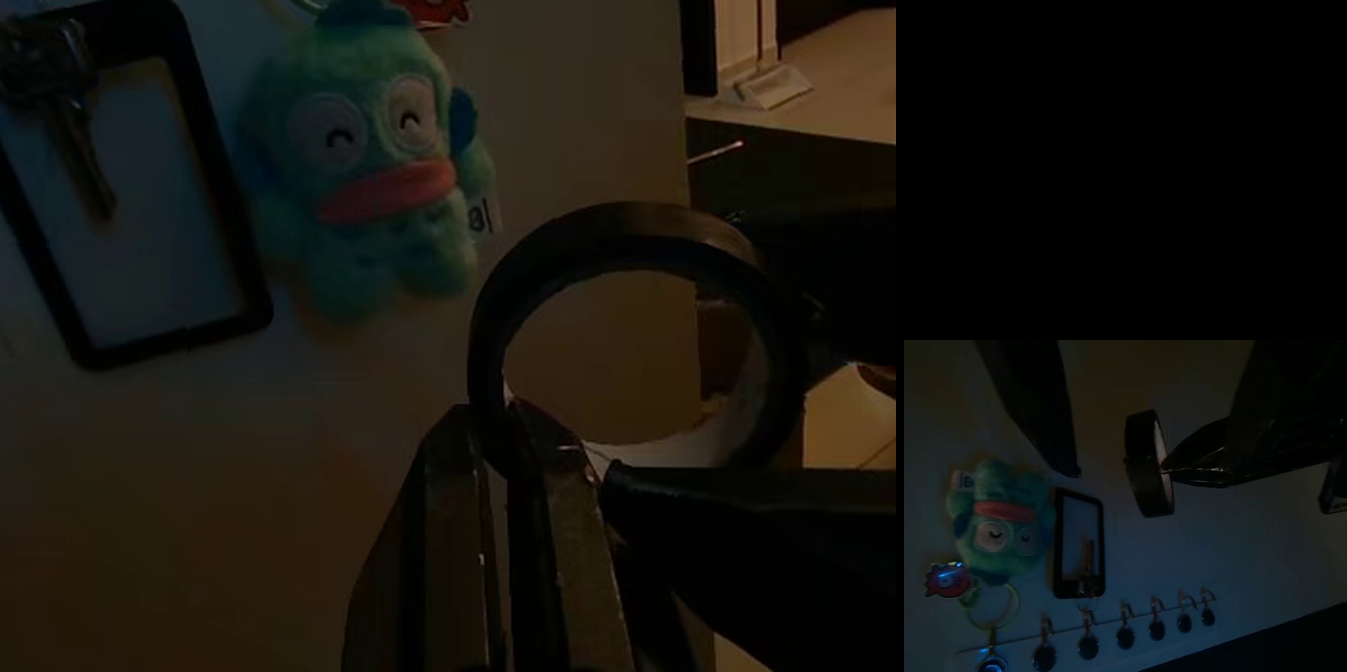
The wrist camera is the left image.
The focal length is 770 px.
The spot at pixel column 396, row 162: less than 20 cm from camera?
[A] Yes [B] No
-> [B]
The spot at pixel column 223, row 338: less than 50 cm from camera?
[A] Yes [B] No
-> [A]
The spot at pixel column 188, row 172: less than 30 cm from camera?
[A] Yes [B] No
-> [A]
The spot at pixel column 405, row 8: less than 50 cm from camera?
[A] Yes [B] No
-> [A]
